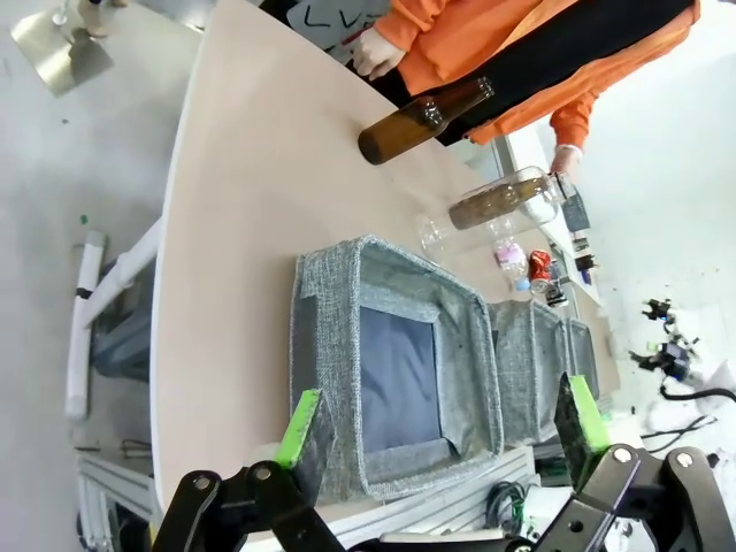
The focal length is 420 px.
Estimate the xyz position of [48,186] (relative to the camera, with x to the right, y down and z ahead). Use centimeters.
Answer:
(-86.7, -26.0, 87.5)

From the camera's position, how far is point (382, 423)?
42.8cm

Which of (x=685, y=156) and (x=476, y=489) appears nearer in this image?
(x=476, y=489)

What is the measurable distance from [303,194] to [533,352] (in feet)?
1.29

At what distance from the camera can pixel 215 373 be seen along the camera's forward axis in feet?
1.01

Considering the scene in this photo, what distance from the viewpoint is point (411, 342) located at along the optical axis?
1.673 feet

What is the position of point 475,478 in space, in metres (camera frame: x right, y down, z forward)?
(0.236, 0.431, 0.824)

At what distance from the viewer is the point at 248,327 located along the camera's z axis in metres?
0.34

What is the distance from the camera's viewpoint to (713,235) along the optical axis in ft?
8.42

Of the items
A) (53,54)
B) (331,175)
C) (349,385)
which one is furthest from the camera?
(53,54)

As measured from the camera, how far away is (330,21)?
3.601 ft

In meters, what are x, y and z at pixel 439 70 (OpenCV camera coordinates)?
(0.145, -0.428, 0.760)

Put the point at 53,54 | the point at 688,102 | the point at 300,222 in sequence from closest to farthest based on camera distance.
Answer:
the point at 300,222
the point at 53,54
the point at 688,102

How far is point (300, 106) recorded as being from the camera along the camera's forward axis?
479mm

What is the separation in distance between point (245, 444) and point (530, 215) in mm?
431

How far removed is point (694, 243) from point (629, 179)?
806 mm

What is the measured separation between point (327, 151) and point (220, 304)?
256 mm

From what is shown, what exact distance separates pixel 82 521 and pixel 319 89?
39.23 inches

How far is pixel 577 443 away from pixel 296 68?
531 millimetres

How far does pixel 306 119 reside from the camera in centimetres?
48.1

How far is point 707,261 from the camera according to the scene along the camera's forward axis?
8.495 ft

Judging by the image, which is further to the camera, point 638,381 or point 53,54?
point 638,381

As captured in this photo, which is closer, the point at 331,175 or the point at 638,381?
the point at 331,175
